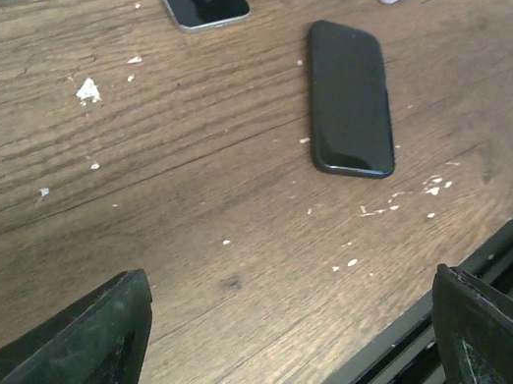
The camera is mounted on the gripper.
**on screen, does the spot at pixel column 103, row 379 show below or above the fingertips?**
below

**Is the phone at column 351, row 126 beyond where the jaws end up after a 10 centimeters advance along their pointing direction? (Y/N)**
Y

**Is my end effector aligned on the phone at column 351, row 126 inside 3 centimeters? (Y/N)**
N

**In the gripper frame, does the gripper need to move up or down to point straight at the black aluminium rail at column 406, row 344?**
down

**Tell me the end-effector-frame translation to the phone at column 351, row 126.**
right: 5.3 centimeters, down: 4.9 centimeters and forward: 24.0 centimeters

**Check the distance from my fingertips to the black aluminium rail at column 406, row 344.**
24.0 centimeters

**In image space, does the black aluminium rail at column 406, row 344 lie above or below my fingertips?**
below

